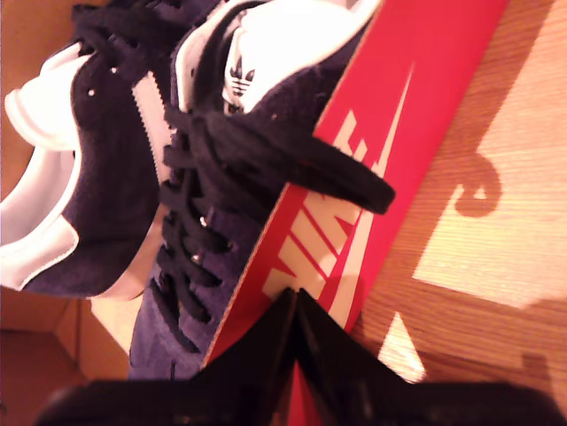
1. How far does the spot at [466, 396] sit from the spot at [342, 284] (centimeters)?
10.2
2. What is the Euclidean distance between the spot at [522, 199] and the spot at [330, 288] (centimeters)?
8.2
3. From this vantage point, how far off is the spot at [306, 351] (centimeters)?
10.0
4. depth from camera for the spot at [522, 199]
Give it in centimeters.
15.6
5. How much distance separates the camera from the spot at [100, 72] (centimeters)?
19.2
6. Say the depth of the spot at [330, 288]. Give it in centimeters.
15.0
7. how far between the spot at [306, 351] and the spot at [100, 72]
Give it in centimeters.
16.5
